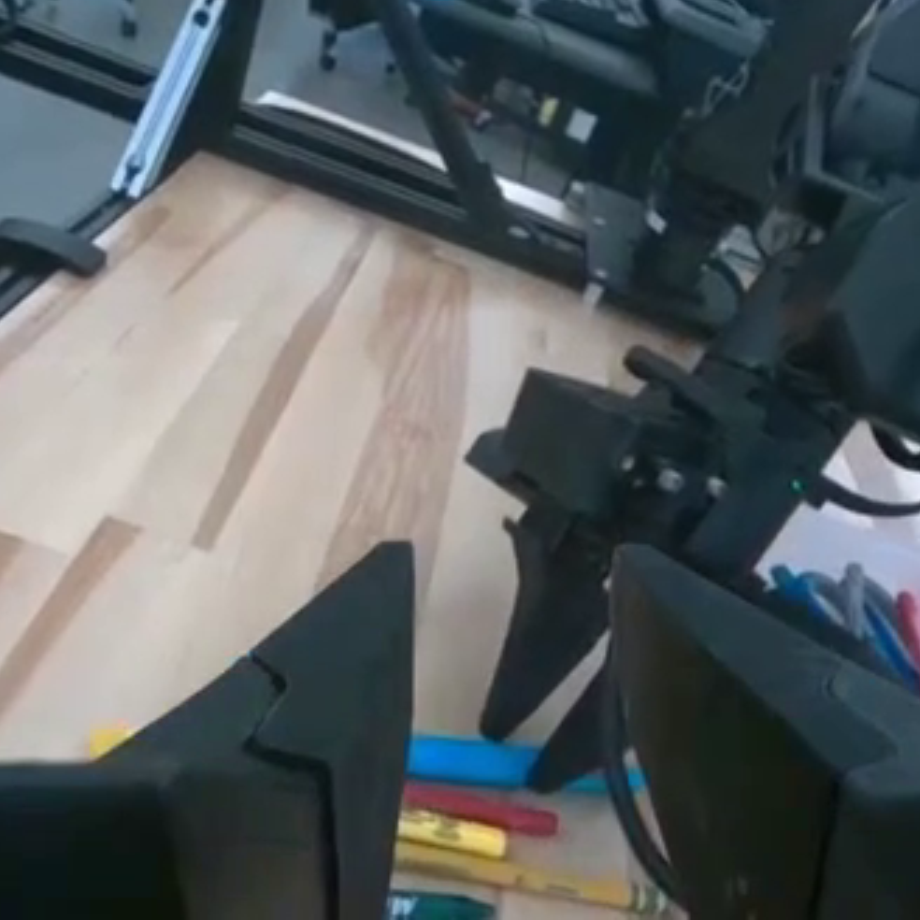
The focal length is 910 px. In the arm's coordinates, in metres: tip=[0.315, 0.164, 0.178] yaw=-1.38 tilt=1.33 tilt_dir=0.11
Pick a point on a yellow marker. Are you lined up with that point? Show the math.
Yellow marker: pixel (436, 862)
Going straight down, the gripper lands: below the image
Offset right in the image ≈ 0.060 m
Offset up in the image ≈ 0.076 m
Image right, in the arm's axes = (cos(yaw), sin(yaw)) = (cos(-1.38), sin(-1.38)) = (0.190, -0.982)
Image up, in the arm's axes = (-sin(yaw), cos(yaw)) = (0.982, 0.190)
Move = offset right × image right + offset up × image up = 0.060 × (0.190, -0.982) + 0.076 × (0.982, 0.190) = (0.086, -0.044) m
Target = tip + move = (0.315, 0.164) + (0.086, -0.044) = (0.401, 0.120) m
Distance to move = √(0.086² + (-0.044)²) = 0.097 m
Lined up (within 0.02 m)? 0.097 ≥ 0.02, so no
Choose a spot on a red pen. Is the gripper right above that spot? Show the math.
Red pen: pixel (467, 806)
Going straight down, the gripper lands: below the image
Offset right in the image ≈ 0.072 m
Offset up in the image ≈ 0.098 m
Image right, in the arm's axes = (cos(yaw), sin(yaw)) = (cos(-1.38), sin(-1.38)) = (0.190, -0.982)
Image up, in the arm's axes = (-sin(yaw), cos(yaw)) = (0.982, 0.190)
Move = offset right × image right + offset up × image up = 0.072 × (0.190, -0.982) + 0.098 × (0.982, 0.190) = (0.110, -0.052) m
Target = tip + move = (0.315, 0.164) + (0.110, -0.052) = (0.425, 0.112) m
Distance to move = √(0.110² + (-0.052)²) = 0.122 m
Lined up (within 0.02 m)? 0.122 ≥ 0.02, so no
